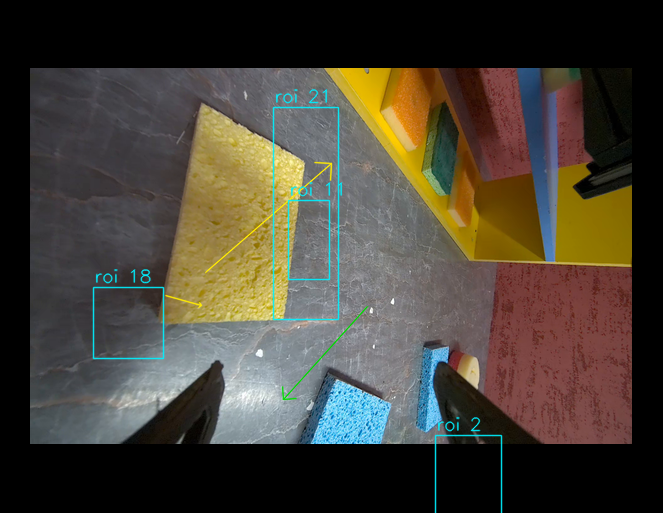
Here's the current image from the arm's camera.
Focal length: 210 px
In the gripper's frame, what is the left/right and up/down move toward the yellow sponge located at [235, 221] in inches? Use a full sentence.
Lining the jaws up with the yellow sponge located at [235, 221] requires a translation of 2.3 in to the left and 1.7 in up.
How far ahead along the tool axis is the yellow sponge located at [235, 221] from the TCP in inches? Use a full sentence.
The approach-axis offset between the TCP and the yellow sponge located at [235, 221] is 2.8 in.
